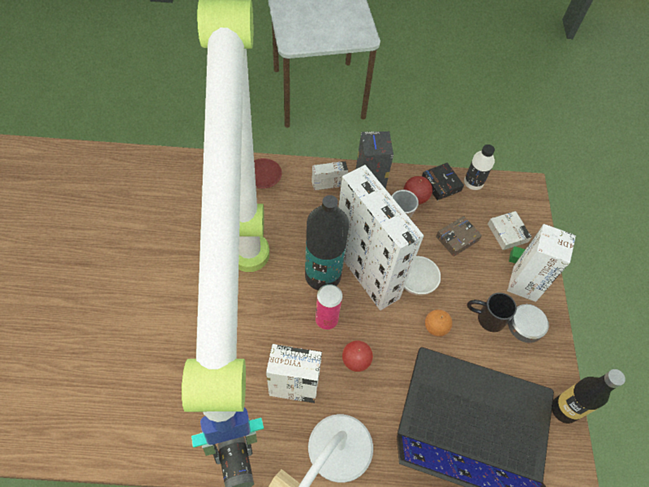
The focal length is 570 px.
Q: Tell me the distance from the camera to the bottle at <586, 396>. [cm]
A: 111.0cm.
Q: What's the depth of pixel <473, 183> in this frame in cm?
A: 151.2cm.
Q: The bowl at <267, 173> or the can at <328, 306>: which one is farther away from the camera?
A: The bowl.
